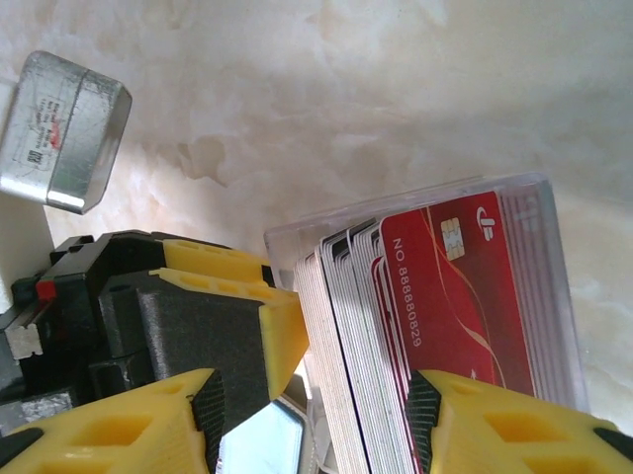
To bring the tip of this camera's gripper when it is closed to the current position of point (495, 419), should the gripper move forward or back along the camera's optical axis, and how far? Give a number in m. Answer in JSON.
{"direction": "back", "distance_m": 0.022}

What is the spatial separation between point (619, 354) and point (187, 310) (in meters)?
0.149

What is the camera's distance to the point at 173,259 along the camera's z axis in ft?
0.566

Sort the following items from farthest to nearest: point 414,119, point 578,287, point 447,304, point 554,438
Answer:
point 414,119
point 578,287
point 447,304
point 554,438

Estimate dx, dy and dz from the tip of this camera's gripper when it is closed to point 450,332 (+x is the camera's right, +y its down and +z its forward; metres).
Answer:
(0.036, -0.011, 0.012)

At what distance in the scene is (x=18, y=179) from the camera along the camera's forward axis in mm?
107

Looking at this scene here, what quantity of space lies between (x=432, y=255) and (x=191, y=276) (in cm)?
8.0

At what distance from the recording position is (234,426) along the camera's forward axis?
12.7cm

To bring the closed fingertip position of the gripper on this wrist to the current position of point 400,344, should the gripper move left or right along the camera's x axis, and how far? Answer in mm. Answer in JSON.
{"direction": "right", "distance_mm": 21}

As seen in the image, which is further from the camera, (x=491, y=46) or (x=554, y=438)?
(x=491, y=46)

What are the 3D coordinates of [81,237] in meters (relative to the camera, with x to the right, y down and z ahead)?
(-0.109, -0.002, 0.179)

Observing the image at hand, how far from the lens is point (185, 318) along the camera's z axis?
0.383 feet

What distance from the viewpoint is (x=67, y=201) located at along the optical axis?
111 mm

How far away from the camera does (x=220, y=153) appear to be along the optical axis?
0.724 ft

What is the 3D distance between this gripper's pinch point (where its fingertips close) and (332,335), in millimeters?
22

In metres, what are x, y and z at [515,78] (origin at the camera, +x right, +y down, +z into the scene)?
(0.072, -0.059, 0.139)

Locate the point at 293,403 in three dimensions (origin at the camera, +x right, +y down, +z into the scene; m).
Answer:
(-0.013, 0.090, 0.214)

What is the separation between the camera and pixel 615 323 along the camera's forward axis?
0.136 m

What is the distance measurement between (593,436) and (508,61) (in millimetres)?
126

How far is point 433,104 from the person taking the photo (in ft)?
0.510

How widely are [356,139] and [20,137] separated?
123mm

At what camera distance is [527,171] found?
142mm

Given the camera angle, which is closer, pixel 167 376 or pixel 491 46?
pixel 167 376

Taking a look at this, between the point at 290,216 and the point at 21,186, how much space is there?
0.118m

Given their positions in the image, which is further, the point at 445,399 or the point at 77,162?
the point at 77,162

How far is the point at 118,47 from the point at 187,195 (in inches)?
4.34

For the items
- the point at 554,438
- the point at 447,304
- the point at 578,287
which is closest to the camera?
the point at 554,438
